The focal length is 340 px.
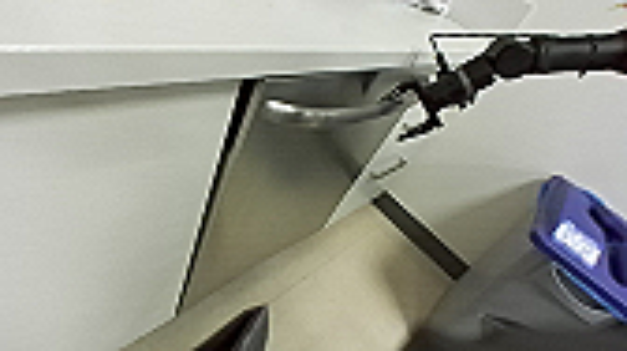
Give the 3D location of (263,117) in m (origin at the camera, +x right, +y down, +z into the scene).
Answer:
(-0.076, -0.088, 0.513)

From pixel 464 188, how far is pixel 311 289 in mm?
764

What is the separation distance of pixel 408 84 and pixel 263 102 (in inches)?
14.43

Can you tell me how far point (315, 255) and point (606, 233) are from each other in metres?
0.926

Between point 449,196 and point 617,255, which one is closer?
point 617,255

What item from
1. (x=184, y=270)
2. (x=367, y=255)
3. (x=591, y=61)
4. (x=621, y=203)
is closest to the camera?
(x=591, y=61)

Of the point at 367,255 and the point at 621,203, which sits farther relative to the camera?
the point at 367,255

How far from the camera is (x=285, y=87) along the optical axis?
486 millimetres

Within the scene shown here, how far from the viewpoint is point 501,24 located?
3.883 feet

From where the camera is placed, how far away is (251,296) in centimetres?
112.7

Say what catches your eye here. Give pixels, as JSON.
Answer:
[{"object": "handle", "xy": [326, 113]}, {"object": "dishwasher", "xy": [281, 214]}]

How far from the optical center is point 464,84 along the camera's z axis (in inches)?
25.36

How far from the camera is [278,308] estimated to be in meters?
1.135

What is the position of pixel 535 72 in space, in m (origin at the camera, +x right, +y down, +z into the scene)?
(0.410, -0.191, 0.625)

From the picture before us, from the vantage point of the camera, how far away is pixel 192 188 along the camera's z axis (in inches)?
21.63

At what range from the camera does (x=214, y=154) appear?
0.524 metres

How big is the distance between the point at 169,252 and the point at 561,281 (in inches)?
34.49

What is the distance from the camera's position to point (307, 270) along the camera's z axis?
1293 millimetres
